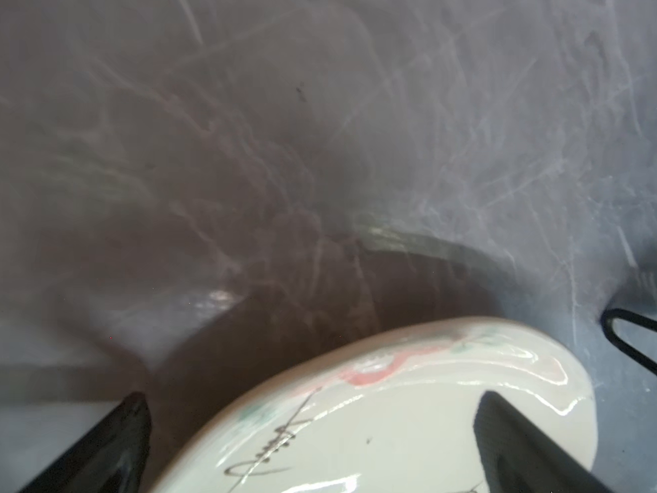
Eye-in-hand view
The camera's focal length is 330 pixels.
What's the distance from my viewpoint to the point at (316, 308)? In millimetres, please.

110 millimetres.

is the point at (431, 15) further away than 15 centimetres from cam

No.

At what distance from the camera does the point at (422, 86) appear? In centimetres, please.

9.0 centimetres.

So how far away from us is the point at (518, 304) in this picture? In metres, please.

0.139 metres.

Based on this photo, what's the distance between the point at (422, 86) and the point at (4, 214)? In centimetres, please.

10.7 centimetres.

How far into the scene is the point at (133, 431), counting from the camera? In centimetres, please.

8.3 centimetres.

